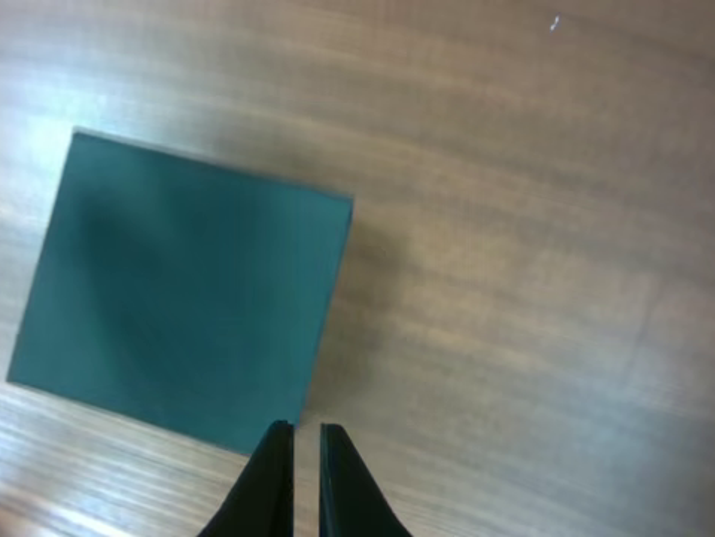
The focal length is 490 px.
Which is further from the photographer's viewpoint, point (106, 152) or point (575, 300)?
point (575, 300)

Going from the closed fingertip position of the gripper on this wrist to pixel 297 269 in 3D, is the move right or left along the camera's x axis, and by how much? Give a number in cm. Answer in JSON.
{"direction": "left", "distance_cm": 3.0}

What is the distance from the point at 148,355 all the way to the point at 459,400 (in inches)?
9.47

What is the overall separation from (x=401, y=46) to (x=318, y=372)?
0.279 metres

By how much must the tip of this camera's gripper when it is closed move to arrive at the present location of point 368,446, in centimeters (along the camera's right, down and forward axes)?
(1.8, 10.8, 29.7)

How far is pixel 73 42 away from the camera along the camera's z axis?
40.0cm

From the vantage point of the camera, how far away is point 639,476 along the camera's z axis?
1.304ft

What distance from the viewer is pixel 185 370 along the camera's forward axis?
1.014 ft

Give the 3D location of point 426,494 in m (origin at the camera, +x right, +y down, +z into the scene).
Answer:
(0.054, 0.179, 0.391)

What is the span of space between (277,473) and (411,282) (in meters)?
0.334

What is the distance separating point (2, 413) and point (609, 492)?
1.646ft

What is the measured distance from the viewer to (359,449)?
0.391 meters

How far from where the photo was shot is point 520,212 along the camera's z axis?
405mm

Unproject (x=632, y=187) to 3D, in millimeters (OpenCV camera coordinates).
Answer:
(218, -65, 409)

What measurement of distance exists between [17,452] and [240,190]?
30.5 centimetres

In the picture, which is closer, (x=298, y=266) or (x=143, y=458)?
(x=298, y=266)

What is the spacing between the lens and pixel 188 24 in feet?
1.326

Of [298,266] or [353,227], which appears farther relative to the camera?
[353,227]

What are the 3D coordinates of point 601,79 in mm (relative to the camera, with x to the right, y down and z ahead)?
(196, -153, 412)

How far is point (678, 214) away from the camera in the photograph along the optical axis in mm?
409

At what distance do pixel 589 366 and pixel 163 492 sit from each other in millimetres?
359

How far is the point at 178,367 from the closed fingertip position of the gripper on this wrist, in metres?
0.243

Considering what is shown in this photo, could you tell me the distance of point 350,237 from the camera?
1.309ft

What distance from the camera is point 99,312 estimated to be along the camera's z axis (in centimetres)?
30.9

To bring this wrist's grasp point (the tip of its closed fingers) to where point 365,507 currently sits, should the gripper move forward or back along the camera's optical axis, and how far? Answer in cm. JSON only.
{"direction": "back", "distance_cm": 3.3}
